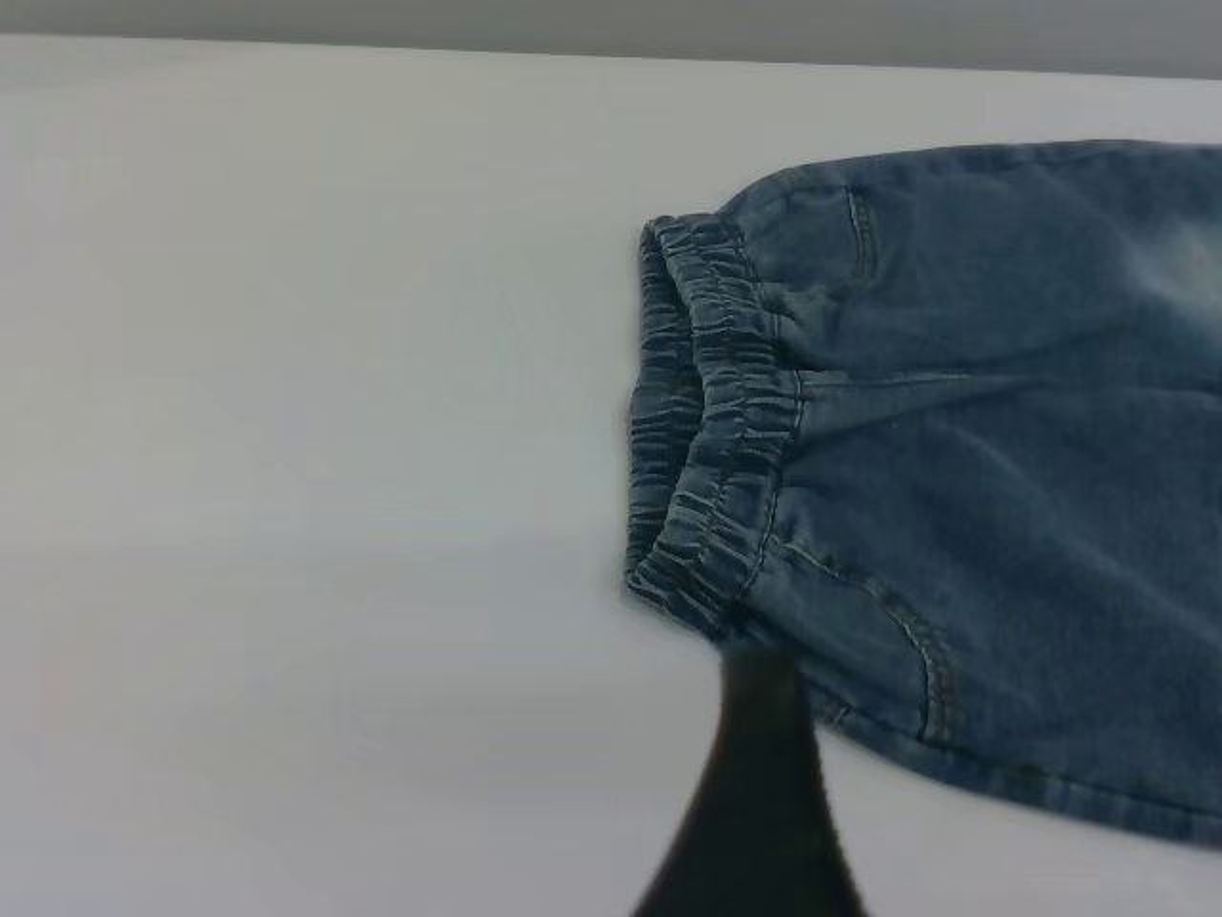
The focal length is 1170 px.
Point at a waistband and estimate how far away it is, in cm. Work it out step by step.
Location: (697, 438)
Edges: (631, 422), (795, 432)
Size in the image = √((795 − 631)² + (432 − 422)²) = 164 px
Actual size ≈ 7.3 cm
Depth = focal length × actual size ÷ size in the image = 1170 × 7.3 ÷ 164 = 52.1 cm
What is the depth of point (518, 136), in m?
0.645
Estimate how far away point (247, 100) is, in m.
0.650
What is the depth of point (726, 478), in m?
0.499
